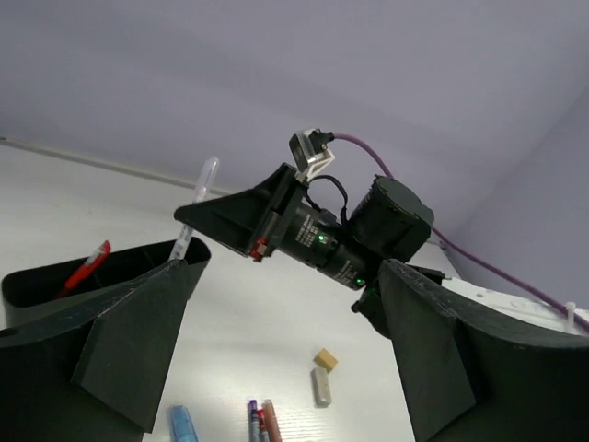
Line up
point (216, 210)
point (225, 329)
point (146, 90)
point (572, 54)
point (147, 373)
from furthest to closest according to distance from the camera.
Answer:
point (572, 54) → point (146, 90) → point (225, 329) → point (216, 210) → point (147, 373)

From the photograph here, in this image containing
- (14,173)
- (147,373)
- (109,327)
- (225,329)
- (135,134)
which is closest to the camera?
(109,327)

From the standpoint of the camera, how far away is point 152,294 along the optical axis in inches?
4.50

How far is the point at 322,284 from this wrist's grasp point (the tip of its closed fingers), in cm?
58.7

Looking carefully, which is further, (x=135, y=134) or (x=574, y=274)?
(x=574, y=274)

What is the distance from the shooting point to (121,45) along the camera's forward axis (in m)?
0.610

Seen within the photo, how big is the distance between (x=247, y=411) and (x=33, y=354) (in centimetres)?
46.8

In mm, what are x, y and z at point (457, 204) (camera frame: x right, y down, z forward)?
(472, -63, 1053)

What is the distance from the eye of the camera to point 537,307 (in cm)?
34.2

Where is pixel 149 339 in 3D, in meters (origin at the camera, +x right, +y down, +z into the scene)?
(-0.046, 0.035, 0.112)

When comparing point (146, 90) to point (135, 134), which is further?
point (135, 134)

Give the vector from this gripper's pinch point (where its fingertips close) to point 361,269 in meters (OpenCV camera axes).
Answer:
(0.072, 0.028, 0.220)

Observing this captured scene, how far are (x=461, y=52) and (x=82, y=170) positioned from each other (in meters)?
0.792

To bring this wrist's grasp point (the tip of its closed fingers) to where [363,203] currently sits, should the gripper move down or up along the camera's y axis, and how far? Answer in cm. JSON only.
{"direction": "up", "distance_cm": 3.9}

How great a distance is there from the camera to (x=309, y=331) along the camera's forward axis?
0.621 m

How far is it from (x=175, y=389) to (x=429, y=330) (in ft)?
1.460

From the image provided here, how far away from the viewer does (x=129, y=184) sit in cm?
69.8

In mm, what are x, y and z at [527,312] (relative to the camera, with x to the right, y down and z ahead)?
(217, 81, 335)

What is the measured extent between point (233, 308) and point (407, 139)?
572mm

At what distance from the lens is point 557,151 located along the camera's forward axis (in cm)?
89.6

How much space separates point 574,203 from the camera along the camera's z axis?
839 millimetres

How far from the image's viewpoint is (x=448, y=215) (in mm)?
1076

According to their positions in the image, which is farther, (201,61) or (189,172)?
(189,172)

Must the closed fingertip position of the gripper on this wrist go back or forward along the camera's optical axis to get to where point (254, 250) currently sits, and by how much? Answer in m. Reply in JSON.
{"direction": "forward", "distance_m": 0.195}

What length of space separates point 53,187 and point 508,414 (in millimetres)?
717

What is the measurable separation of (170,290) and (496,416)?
0.345ft

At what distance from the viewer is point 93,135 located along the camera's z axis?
0.703 meters
